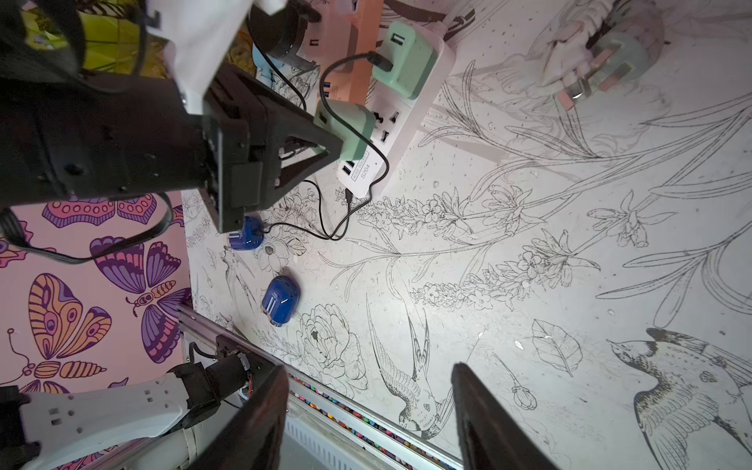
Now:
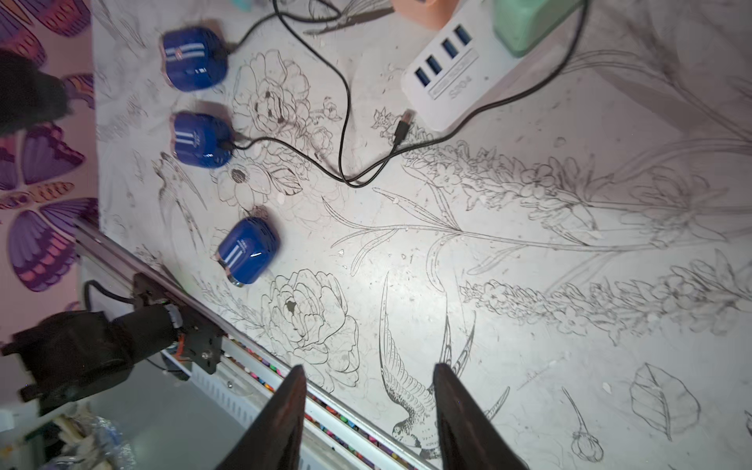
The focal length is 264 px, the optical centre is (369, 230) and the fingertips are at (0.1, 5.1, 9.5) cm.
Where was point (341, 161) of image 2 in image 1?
[323, 225]
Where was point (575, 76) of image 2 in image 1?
[431, 145]
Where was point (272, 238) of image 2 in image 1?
[293, 287]
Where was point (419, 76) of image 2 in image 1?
[345, 170]
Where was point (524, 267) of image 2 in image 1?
[442, 269]
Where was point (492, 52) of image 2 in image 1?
[375, 150]
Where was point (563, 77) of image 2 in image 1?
[425, 147]
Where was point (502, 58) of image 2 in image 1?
[380, 152]
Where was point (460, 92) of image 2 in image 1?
[366, 174]
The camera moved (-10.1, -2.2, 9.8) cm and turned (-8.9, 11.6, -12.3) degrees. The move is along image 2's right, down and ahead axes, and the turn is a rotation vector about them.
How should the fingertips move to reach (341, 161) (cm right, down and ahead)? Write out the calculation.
In image 1: (323, 225)
Lens distortion: small
Corrected for the turn = (323, 225) rotated by (8.9, -11.6, 12.3) degrees = (271, 166)
Shift in x = 271 − 341 = -70 px
Pixels from centre = 271 − 369 = -98 px
Depth = (focal length × move right − pixels from centre × move ahead) ÷ shift = (264 × (-10.1) − (-98) × 9.8) ÷ (-70) = (-2666.4 − (-960.4)) ÷ (-70) = -1706 ÷ (-70) = 24.4 cm
Right of the camera ≈ -2.6 cm
Down from the camera ≈ -6.0 cm
Offset = (right, down, depth) − fingertips = (-2.6, -6.0, 24.4) − (0.1, 5.1, 9.5) = (-2.7, -11.1, 14.9) cm
Between the fingers? no
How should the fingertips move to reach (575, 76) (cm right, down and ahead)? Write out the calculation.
In image 1: (431, 145)
Lens distortion: small
Corrected for the turn = (431, 145) rotated by (8.9, -11.6, 12.3) degrees = (400, 111)
Shift in x = 400 − 575 = -175 px
Pixels from centre = 400 − 369 = 31 px
Depth = (focal length × move right − pixels from centre × move ahead) ÷ shift = (264 × (-10.1) − 31 × 9.8) ÷ (-175) = (-2666.4 − 303.8) ÷ (-175) = -2970.2 ÷ (-175) = 17.0 cm
Right of the camera ≈ 13.3 cm
Down from the camera ≈ -9.3 cm
Offset = (right, down, depth) − fingertips = (13.3, -9.3, 17.0) − (0.1, 5.1, 9.5) = (13.2, -14.4, 7.5) cm
Between the fingers? no
